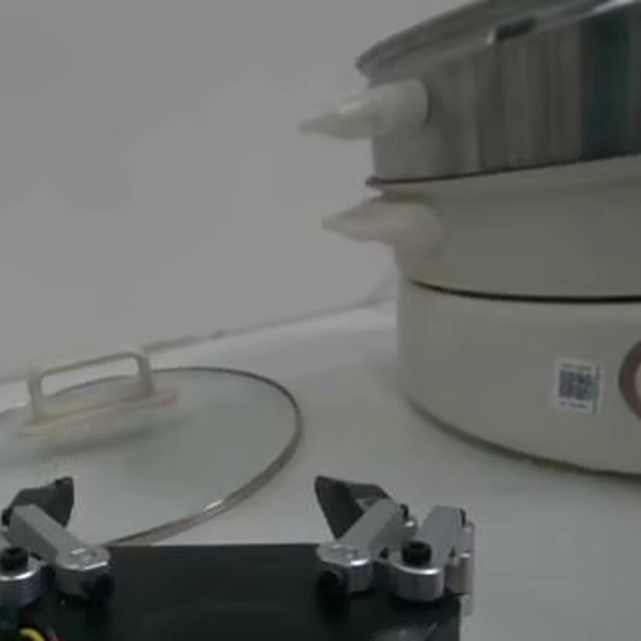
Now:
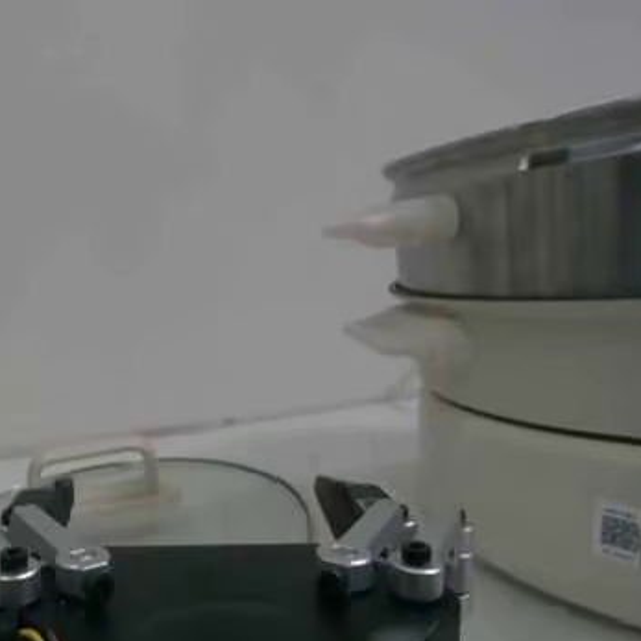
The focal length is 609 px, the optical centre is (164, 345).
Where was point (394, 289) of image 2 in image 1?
[369, 181]
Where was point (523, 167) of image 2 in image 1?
[490, 40]
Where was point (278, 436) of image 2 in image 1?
[266, 344]
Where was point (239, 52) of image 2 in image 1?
out of view
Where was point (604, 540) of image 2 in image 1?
[562, 393]
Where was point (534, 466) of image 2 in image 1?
[501, 334]
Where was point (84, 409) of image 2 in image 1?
[77, 330]
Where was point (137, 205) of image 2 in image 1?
[116, 123]
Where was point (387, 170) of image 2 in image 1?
[358, 63]
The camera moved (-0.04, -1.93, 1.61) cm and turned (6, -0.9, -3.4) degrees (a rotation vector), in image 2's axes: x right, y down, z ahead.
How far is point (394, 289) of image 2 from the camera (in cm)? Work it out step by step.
Same point in image 1: (369, 181)
Lens distortion: small
Corrected for the turn = (369, 181) rotated by (-6, 0.9, 3.4) degrees = (383, 259)
Parallax in y = 259 - 289 = -30 px
Pixels from centre = 259 - 345 = -86 px
Depth = (focal length * move down - pixels from centre * move ahead) / parallax = (609 * (-1.93) - (-86) * 1.61) / (-30) = (-1175.37 - (-138.46)) / (-30) = -1036.91 / (-30) = 34.6 cm
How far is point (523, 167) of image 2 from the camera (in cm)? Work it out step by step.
Same point in image 1: (490, 40)
Lens distortion: small
Corrected for the turn = (490, 40) rotated by (-6, 0.9, 3.4) degrees = (503, 133)
Parallax in y = 133 - 167 = -34 px
Pixels from centre = 133 - 345 = -212 px
Depth = (focal length * move down - pixels from centre * move ahead) / parallax = (609 * (-1.93) - (-212) * 1.61) / (-34) = (-1175.37 - (-341.32)) / (-34) = -834.05 / (-34) = 24.5 cm
